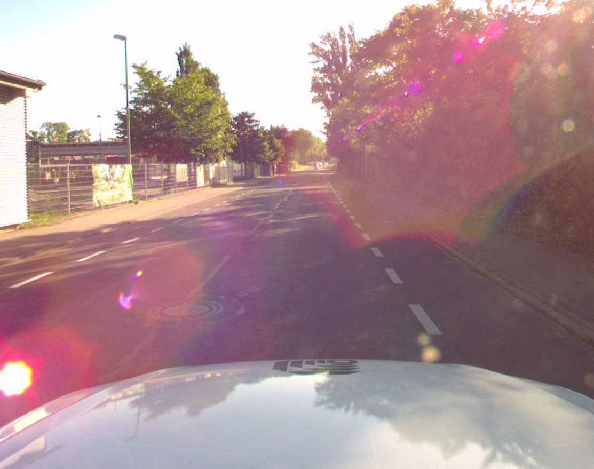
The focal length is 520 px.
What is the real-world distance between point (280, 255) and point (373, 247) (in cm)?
176

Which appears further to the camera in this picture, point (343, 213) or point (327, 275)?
point (343, 213)

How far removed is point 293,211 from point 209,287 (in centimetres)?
987

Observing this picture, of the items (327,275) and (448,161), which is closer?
(327,275)

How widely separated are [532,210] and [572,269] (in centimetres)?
424

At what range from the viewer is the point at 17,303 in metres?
6.14

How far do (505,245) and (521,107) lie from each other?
274 centimetres

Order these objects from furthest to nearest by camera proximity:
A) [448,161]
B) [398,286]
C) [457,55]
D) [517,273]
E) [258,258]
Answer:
[448,161]
[457,55]
[258,258]
[517,273]
[398,286]

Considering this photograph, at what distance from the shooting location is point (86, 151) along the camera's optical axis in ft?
233

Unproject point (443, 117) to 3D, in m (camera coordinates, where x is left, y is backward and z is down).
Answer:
(-4.88, -16.63, -3.85)

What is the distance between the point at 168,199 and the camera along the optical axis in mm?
23622

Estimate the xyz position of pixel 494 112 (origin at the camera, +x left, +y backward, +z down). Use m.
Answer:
(-5.02, -12.70, -3.06)

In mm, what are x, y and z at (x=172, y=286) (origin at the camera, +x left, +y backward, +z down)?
(1521, -6592, 606)

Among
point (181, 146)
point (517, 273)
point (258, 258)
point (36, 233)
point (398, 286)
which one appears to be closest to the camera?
point (398, 286)

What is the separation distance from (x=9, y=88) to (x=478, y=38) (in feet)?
43.3

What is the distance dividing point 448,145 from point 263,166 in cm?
6246

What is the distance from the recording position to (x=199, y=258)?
8480mm

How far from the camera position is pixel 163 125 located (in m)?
28.6

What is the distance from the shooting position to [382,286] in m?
6.37

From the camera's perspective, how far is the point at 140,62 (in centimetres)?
2796

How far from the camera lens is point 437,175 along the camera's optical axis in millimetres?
18383

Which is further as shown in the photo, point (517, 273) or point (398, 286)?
point (517, 273)

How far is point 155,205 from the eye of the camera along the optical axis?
20720 millimetres
